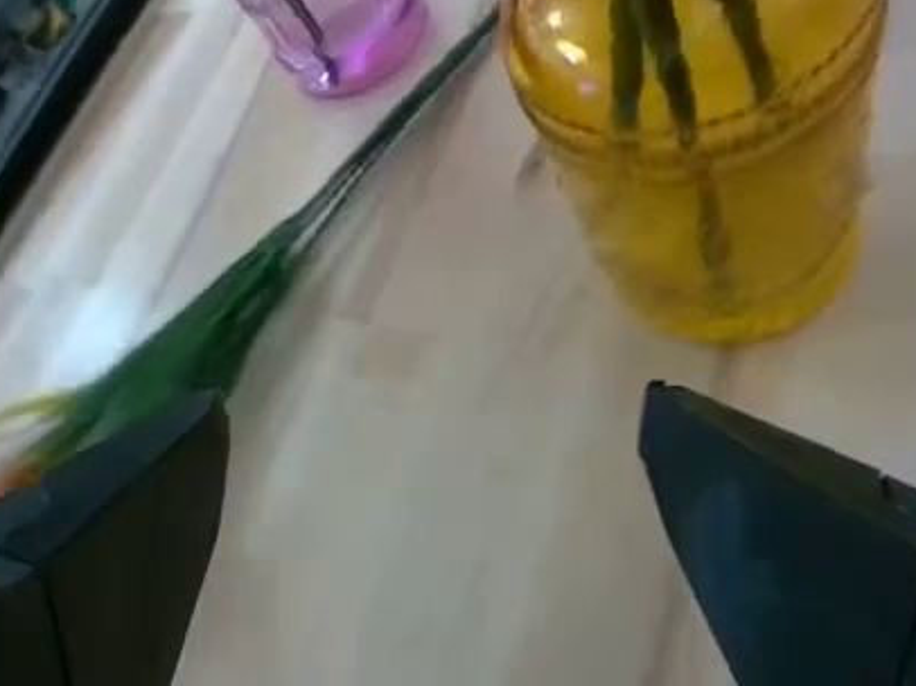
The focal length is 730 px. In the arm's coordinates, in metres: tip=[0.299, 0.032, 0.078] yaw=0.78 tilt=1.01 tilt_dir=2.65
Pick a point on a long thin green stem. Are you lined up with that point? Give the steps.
Long thin green stem: at (163, 362)
Spot straight below the gripper: (572, 552)
Error right in the image ≈ -0.125 m
Error up in the image ≈ 0.073 m
Image right, in the arm's axes = (cos(yaw), sin(yaw)) = (cos(0.78), sin(0.78)) = (0.711, 0.703)
Image up, in the arm's axes = (-sin(yaw), cos(yaw)) = (-0.703, 0.711)
Move = error right * image right + error up * image up = -0.125 * (0.711, 0.703) + 0.073 * (-0.703, 0.711) = (-0.140, -0.036) m
Target = tip + move = (0.299, 0.032) + (-0.140, -0.036) = (0.159, -0.004) m
Distance to move = sqrt((-0.140)^2 + (-0.036)^2) = 0.145 m
Lined up (within 0.02 m)? 0.145 >= 0.02, so no
